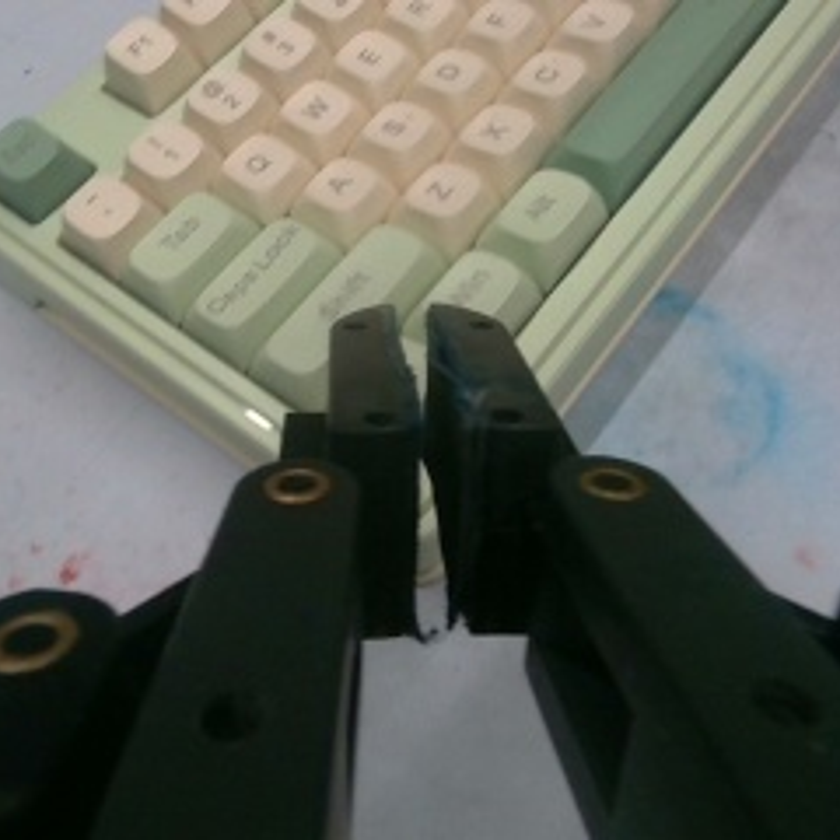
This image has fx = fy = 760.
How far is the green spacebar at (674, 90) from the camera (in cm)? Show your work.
Actual size ~ 1.8 cm
Endpoints: (634, 57), (699, 111)
Size in the image = sqrt((699 - 634)**2 + (111 - 57)**2) = 85 px
Depth = focal length * actual size / size in the image = 760 * 1.8 / 85 = 16.1 cm
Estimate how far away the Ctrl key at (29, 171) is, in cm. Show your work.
Actual size ~ 1.9 cm
Endpoints: (4, 204), (55, 138)
Size in the image = sqrt((55 - 4)**2 + (204 - 138)**2) = 83 px
Depth = focal length * actual size / size in the image = 760 * 1.9 / 83 = 17.4 cm
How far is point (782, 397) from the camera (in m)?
0.151
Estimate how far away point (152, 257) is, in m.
0.153
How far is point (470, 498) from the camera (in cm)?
8.6
